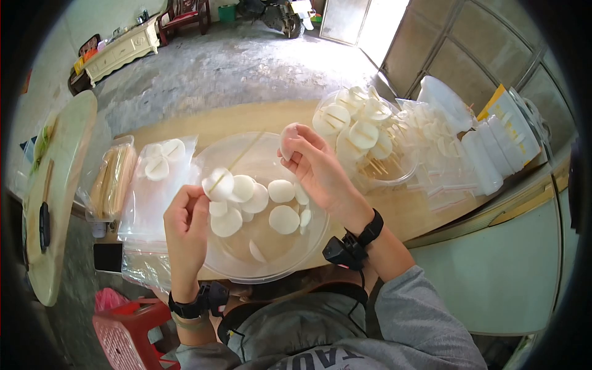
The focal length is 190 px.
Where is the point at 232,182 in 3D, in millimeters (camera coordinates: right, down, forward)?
(-75, -4, 219)

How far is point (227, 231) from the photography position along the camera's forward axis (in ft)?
1.08

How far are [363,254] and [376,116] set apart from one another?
24.2cm

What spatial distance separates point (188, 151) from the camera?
0.36m

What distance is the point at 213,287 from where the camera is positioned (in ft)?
0.76

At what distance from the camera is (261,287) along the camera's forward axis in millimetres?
832

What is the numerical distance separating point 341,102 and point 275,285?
895 mm

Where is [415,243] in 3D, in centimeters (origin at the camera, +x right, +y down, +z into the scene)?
(56.6, 27.0, 73.3)

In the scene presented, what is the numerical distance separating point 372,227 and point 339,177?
9.4 cm

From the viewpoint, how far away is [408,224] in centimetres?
38.4

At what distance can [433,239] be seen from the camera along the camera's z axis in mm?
672

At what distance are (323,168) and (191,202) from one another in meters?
0.17

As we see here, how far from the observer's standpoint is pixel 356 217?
250 millimetres

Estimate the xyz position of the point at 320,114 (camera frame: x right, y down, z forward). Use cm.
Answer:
(4.5, -12.4, 31.0)

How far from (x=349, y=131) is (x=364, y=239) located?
0.18 meters

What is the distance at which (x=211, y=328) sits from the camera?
24.8cm

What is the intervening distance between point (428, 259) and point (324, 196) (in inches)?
32.71

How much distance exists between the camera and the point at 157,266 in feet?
0.91
